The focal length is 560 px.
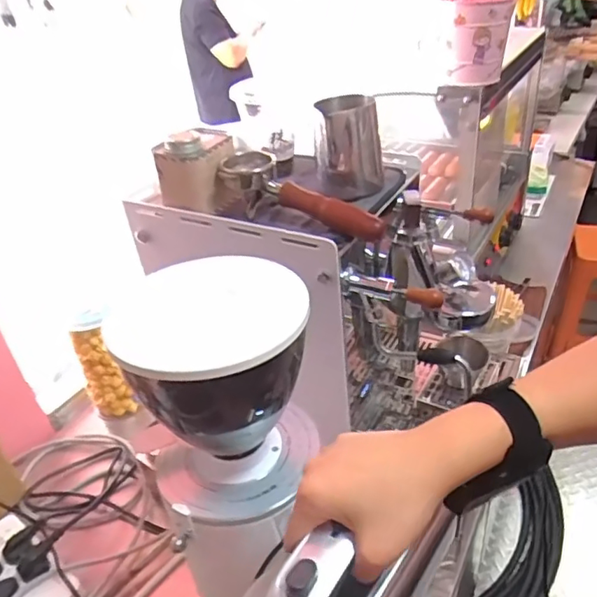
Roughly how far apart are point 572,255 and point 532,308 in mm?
769

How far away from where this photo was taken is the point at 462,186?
4.122 ft

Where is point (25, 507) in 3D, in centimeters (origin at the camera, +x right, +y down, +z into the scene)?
(-40.1, 30.9, 84.9)

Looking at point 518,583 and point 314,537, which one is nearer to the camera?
point 314,537

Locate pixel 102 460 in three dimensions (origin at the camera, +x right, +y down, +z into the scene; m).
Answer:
(-0.310, 0.259, 0.908)

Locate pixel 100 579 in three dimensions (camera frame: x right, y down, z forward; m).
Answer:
(-0.258, 0.368, 0.744)

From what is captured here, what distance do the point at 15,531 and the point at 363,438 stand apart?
24.72 inches

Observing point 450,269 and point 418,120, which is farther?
point 418,120

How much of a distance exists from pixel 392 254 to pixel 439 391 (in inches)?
7.82

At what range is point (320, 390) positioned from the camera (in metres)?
0.750

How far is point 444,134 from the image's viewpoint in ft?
4.495

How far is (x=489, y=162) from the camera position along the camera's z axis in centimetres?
127.6

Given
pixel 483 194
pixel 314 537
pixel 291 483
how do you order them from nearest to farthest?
pixel 314 537 → pixel 291 483 → pixel 483 194

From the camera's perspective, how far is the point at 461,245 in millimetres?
948

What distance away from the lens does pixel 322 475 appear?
36.1 cm

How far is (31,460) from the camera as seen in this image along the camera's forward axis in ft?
3.028

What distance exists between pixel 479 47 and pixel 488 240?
503 mm

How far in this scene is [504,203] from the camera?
1.363m

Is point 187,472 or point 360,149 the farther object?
point 360,149

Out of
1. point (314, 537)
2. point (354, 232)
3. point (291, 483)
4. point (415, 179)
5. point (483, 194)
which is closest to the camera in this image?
point (314, 537)

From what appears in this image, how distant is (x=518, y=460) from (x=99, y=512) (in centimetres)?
67.3

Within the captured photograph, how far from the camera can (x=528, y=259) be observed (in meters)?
1.396

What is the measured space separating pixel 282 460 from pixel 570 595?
120.4 cm
